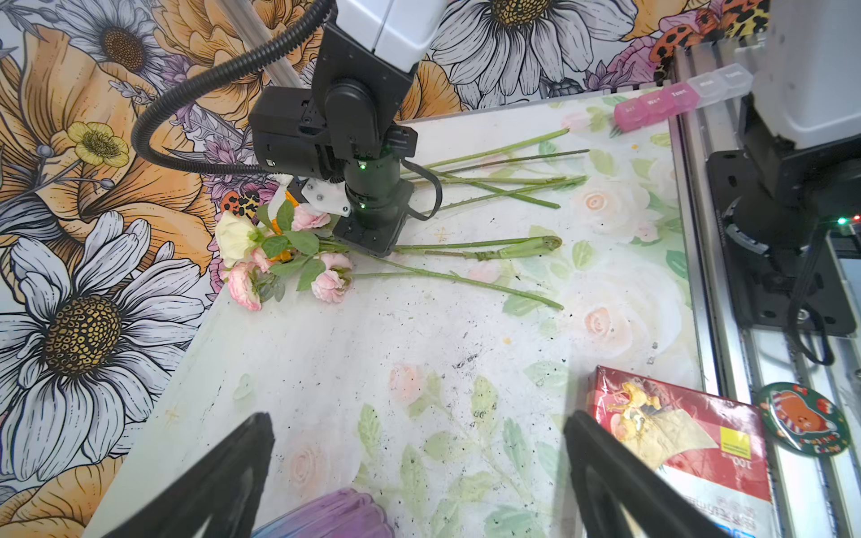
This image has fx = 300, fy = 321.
To get farther from the cream rose located at (611, 202), which way should the gripper slide sideways in the camera's view, left or right?
Answer: left
Suppose the cream rose located at (611, 202) gets nudged to the right in the picture; would it end up more centred?
Answer: no
